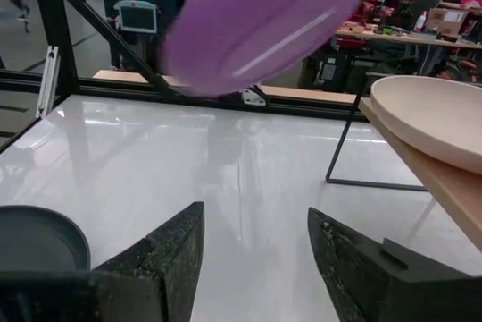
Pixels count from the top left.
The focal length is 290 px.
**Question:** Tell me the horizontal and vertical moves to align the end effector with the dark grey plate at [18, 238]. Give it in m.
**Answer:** Shift it 0.228m to the left and 0.125m down.

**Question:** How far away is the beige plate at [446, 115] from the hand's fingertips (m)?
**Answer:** It's 0.365m.

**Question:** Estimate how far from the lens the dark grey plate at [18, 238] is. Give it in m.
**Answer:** Depth: 0.301m.

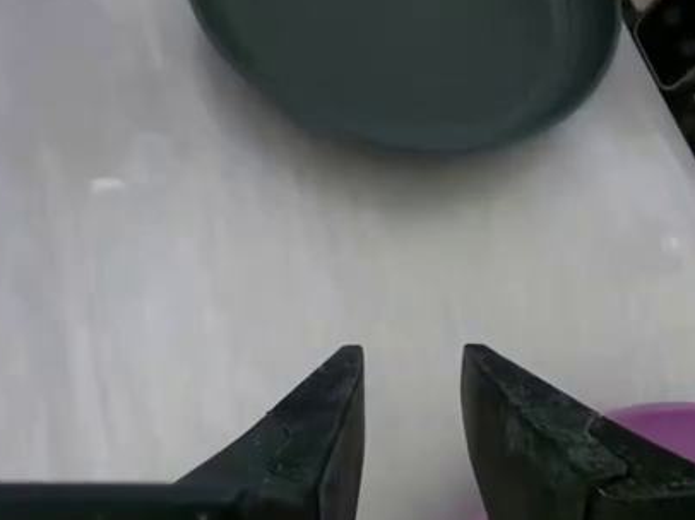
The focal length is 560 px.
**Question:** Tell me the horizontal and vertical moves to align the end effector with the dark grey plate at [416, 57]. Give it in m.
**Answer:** Shift it 0.014m to the right and 0.064m up.

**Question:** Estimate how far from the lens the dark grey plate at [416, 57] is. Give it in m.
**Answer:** Depth: 0.256m.

